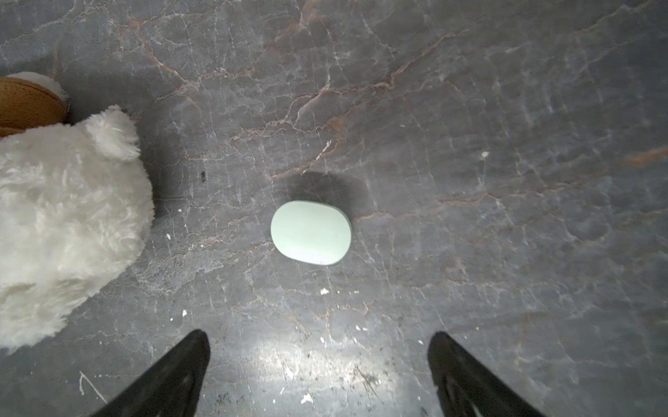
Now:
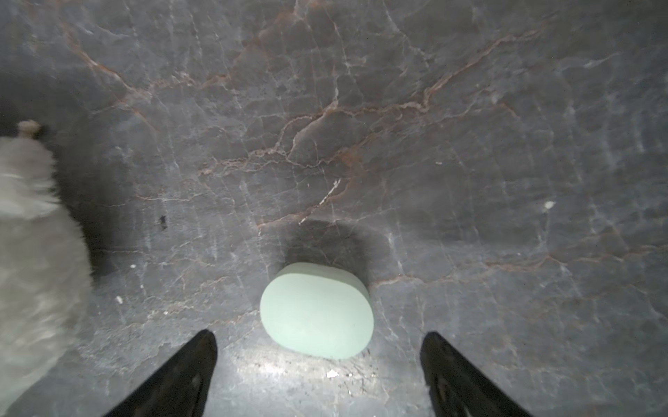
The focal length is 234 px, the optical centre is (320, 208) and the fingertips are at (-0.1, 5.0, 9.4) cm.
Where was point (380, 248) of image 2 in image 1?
[360, 191]
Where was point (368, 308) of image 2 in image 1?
[347, 224]
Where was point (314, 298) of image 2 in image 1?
[309, 218]
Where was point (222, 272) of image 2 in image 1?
[244, 213]
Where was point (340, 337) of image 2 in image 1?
[327, 247]
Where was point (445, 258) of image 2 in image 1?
[408, 197]
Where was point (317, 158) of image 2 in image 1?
[314, 126]
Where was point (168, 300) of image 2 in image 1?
[204, 235]
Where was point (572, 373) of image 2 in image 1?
[509, 286]
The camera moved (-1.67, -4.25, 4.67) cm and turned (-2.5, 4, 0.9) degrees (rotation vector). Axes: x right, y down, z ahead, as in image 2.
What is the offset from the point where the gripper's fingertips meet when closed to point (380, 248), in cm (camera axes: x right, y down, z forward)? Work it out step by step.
In image 1: (360, 191)
Lens distortion: small
Without the rotation = (360, 191) rotated by (2.5, -4, -0.9) degrees = (343, 180)
Disparity in y = 180 - 248 = -68 px
Pixels from centre = 180 - 208 = -28 px
Depth = (focal length × move down - pixels from centre × move ahead) / disparity = (234 × (-4.25) - (-28) × 4.67) / (-68) = (-994.5 - (-130.76)) / (-68) = -863.74 / (-68) = 12.7 cm
Right of the camera ≈ 3.3 cm
Down from the camera ≈ 2.0 cm
From the fingertips = (right, down, depth) - fingertips = (3.3, 2.0, 12.7) - (-0.1, 5.0, 9.4) = (3.4, -3.0, 3.3) cm
Is that point where the fingertips would close? no
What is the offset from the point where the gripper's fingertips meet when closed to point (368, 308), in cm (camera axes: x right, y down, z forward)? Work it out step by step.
In image 1: (347, 224)
Lens distortion: small
Without the rotation = (347, 224) rotated by (2.5, -4, -0.9) degrees = (331, 213)
Disparity in y = 213 - 308 = -95 px
Pixels from centre = 213 - 208 = 5 px
Depth = (focal length × move down - pixels from centre × move ahead) / disparity = (234 × (-4.25) - 5 × 4.67) / (-95) = (-994.5 - 23.35) / (-95) = -1017.85 / (-95) = 10.7 cm
Right of the camera ≈ 2.2 cm
Down from the camera ≈ 4.3 cm
From the fingertips = (right, down, depth) - fingertips = (2.2, 4.3, 10.7) - (-0.1, 5.0, 9.4) = (2.3, -0.7, 1.3) cm
Is that point where the fingertips would close? maybe
